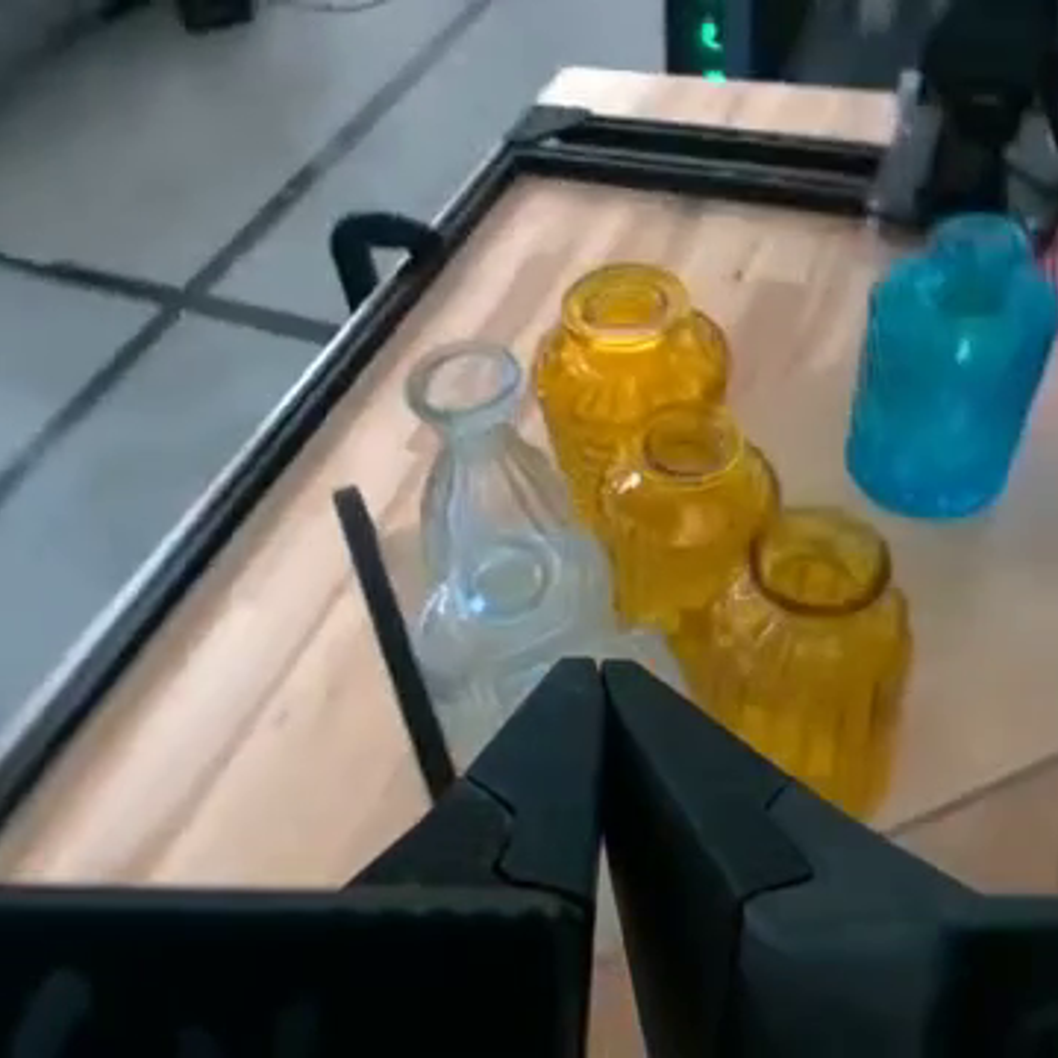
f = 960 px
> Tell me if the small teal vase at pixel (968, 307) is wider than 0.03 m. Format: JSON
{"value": true}
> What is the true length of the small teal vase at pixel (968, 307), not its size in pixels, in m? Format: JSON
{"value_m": 0.112}
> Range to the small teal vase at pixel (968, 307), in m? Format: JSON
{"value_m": 0.316}
